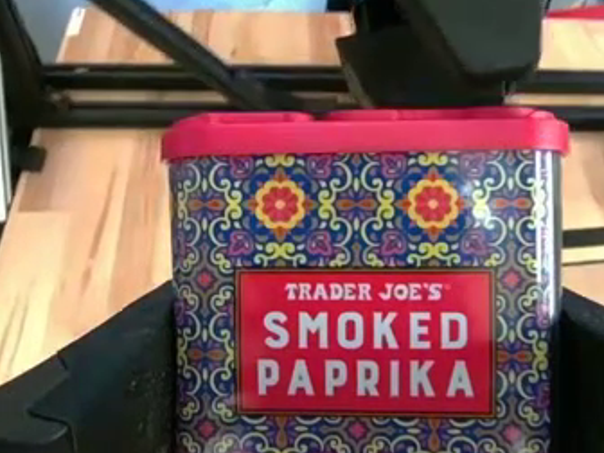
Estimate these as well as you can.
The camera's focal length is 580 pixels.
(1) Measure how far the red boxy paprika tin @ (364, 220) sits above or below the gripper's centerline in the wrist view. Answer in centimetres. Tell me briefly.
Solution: A correction of 2.5 cm up.
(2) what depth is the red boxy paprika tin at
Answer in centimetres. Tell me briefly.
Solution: About 8.3 cm from the camera.
